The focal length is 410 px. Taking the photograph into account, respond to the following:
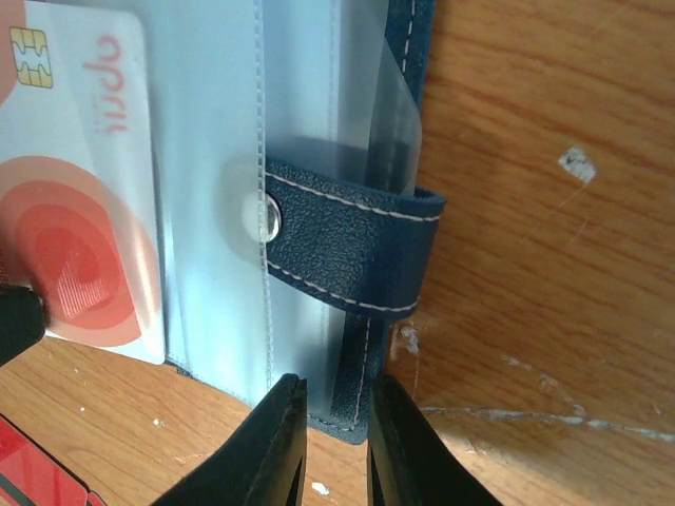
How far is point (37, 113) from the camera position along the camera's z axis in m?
0.094

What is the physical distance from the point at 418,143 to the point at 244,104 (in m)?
0.033

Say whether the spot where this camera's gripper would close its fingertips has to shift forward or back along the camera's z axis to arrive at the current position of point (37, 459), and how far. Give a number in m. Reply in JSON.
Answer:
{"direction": "forward", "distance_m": 0.077}

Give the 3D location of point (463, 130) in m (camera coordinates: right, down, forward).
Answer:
(0.023, -0.022, 0.074)

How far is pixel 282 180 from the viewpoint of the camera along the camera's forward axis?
0.239ft

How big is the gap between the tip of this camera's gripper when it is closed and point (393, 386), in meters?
0.017

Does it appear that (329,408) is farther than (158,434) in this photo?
No

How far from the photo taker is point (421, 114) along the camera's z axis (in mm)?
76

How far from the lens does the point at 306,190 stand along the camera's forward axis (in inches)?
2.79

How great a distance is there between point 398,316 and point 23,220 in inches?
3.97

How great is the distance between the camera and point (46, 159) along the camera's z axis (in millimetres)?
98

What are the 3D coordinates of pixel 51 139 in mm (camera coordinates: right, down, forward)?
(-67, -26, 96)

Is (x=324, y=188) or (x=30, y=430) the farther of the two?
(x=30, y=430)

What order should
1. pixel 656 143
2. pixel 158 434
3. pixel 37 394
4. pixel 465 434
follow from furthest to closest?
pixel 37 394 → pixel 158 434 → pixel 465 434 → pixel 656 143

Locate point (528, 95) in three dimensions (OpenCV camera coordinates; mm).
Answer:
(32, -26, 69)

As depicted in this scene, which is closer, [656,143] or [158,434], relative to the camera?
[656,143]

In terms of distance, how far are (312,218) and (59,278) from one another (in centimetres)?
8.1

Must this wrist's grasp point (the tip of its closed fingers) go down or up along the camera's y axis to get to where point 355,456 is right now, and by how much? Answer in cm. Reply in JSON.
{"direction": "down", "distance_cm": 2.0}

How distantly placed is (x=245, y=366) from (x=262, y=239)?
34mm

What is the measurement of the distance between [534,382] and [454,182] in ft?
0.141

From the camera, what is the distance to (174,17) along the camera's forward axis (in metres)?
0.076

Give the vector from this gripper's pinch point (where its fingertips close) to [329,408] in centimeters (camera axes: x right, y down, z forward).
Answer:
(-0.3, 0.3, -0.2)

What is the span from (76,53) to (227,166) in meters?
0.043

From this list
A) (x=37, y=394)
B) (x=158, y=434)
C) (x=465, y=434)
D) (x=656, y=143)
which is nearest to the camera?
(x=656, y=143)

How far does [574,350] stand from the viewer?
77 mm

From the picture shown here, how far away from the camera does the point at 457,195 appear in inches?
3.06

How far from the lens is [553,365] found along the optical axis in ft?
0.261
